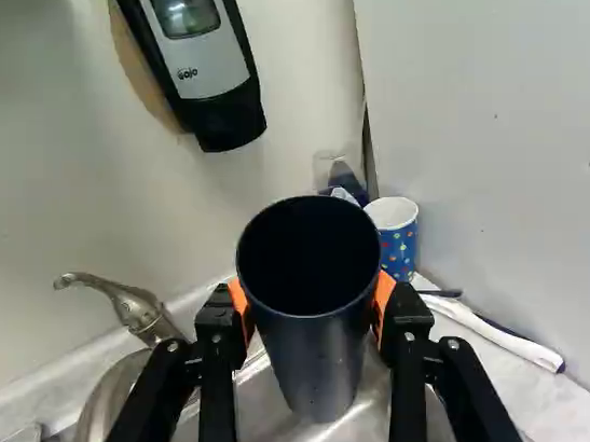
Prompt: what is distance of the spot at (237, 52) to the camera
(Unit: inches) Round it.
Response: Somewhere near 11 in.

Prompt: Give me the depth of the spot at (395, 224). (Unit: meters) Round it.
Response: Roughly 0.38 m.

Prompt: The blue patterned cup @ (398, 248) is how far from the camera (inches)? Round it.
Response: Roughly 15 in.

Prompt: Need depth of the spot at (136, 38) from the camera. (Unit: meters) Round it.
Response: The depth is 0.25 m.

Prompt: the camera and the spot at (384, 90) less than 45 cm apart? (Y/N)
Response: Y

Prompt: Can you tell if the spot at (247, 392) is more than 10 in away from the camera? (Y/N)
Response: Y

